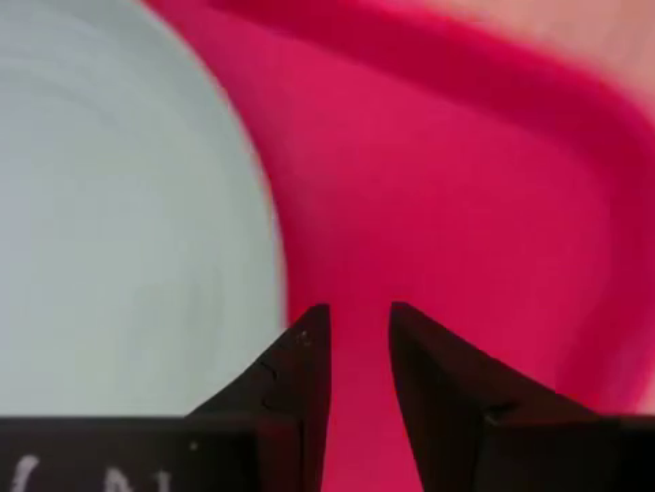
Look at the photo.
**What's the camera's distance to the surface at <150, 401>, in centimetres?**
17.1 cm

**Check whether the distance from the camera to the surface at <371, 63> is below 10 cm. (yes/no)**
No

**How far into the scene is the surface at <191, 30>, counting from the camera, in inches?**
6.8 in

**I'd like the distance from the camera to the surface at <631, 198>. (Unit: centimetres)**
16.4 cm

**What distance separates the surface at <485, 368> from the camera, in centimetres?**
7.1 cm

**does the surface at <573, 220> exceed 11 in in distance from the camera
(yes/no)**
No

